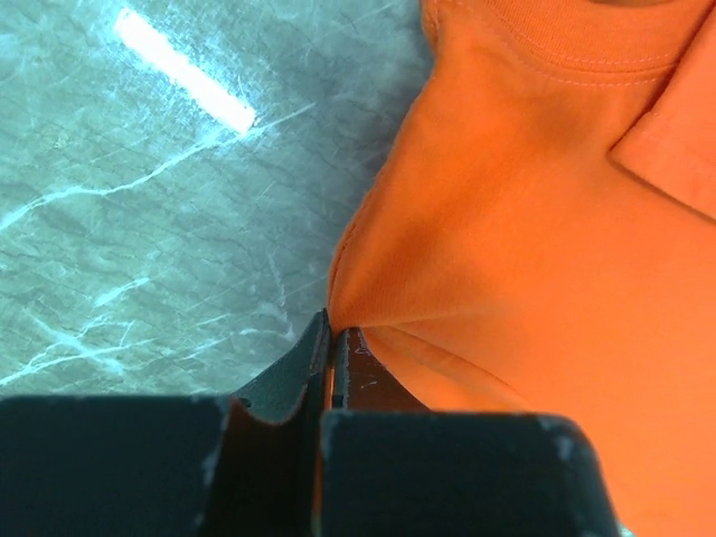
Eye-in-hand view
The segment joining the surface at (474, 380) and the surface at (272, 219) has a length of 12 centimetres.
The segment joining the surface at (420, 387) and the surface at (355, 170) has a length of 10 centimetres.
The segment joining the surface at (392, 387) and the surface at (597, 180) has a length of 13 centimetres.
For the surface at (597, 180) versus the surface at (420, 387), closer to the camera is the surface at (597, 180).
The photo places the surface at (392, 387) at a depth of 9 centimetres.
Measured from the camera, the surface at (242, 320) is 20 centimetres away.
Of the surface at (474, 380) and the surface at (355, 170), nearest the camera position is the surface at (355, 170).
